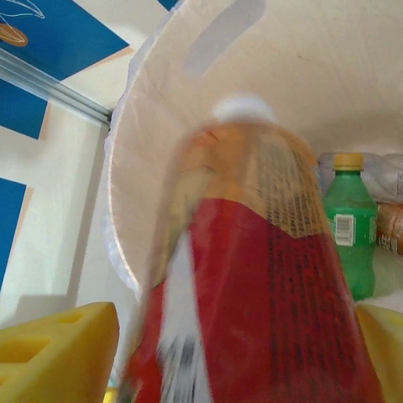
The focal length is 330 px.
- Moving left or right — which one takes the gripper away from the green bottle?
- Left
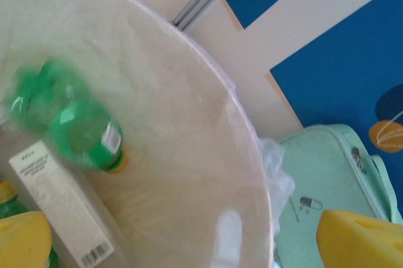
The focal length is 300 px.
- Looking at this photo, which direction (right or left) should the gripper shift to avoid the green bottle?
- Right
